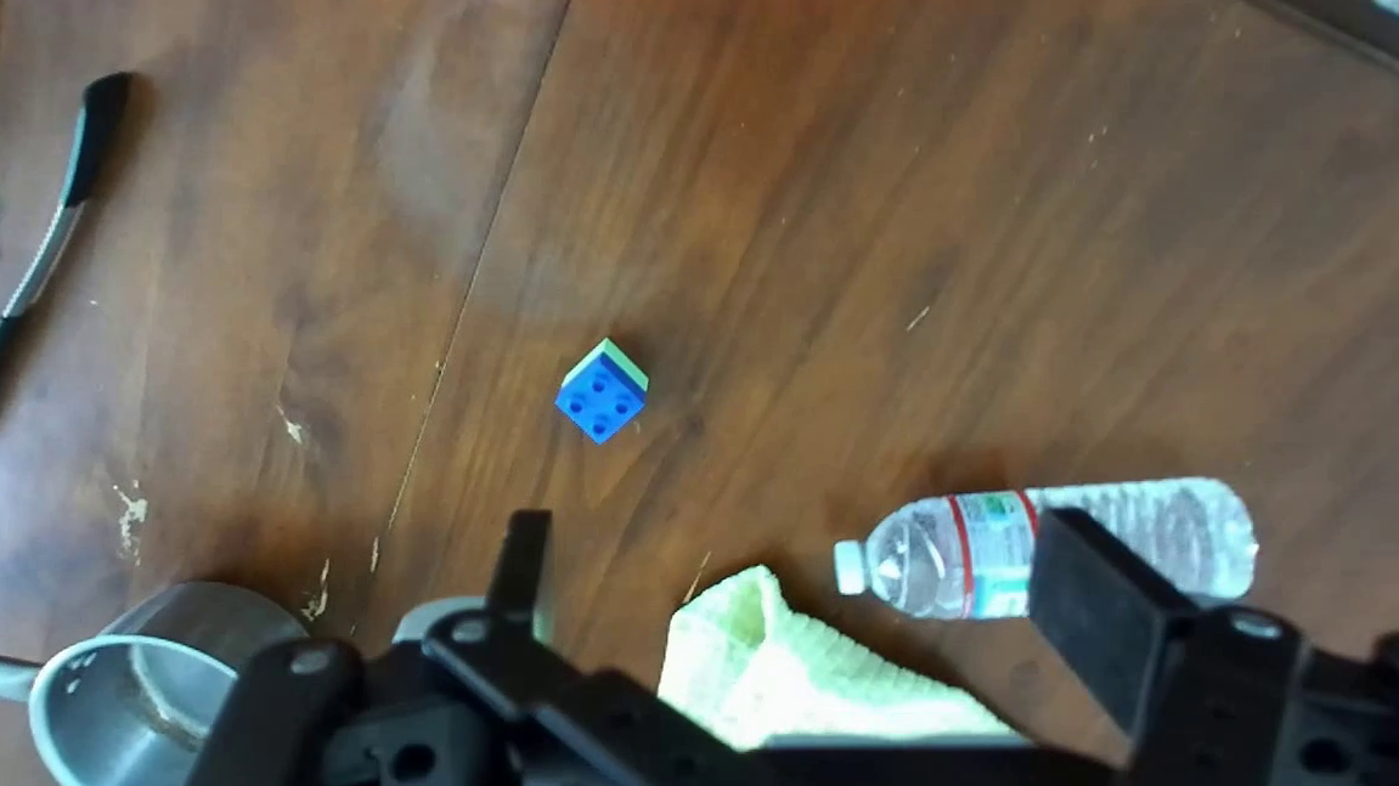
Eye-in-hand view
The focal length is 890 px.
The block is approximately 0.04 meters in width.
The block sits 0.44 meters from the camera.
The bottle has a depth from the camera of 0.44 meters.
